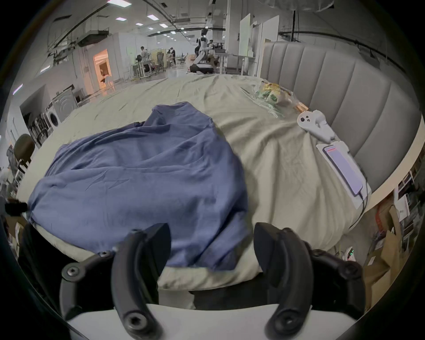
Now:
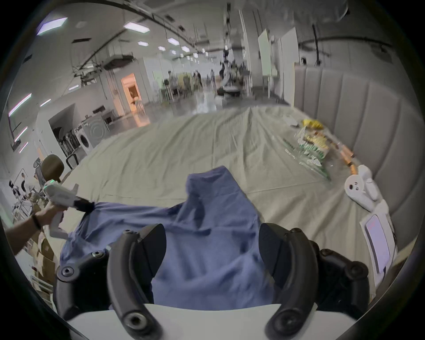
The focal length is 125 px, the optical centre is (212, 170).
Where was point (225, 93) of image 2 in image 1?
[197, 70]
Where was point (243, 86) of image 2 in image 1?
[217, 66]
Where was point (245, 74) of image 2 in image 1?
[221, 54]
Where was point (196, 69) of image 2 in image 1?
[172, 46]
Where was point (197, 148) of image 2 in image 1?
[164, 94]
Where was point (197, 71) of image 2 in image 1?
[172, 48]
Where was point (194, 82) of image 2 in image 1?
[168, 59]
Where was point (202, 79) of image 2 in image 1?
[176, 57]
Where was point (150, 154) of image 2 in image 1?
[121, 103]
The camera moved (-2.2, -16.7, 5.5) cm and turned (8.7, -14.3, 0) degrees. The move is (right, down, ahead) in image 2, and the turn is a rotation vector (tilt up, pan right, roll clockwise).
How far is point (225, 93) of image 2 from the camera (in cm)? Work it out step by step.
Same point in image 1: (197, 70)
Lens distortion: too large to triangulate
Estimated depth ≈ 325.0 cm
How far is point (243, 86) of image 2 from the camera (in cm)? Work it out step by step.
Same point in image 1: (217, 66)
Lens distortion: too large to triangulate
Estimated depth ≈ 359.4 cm
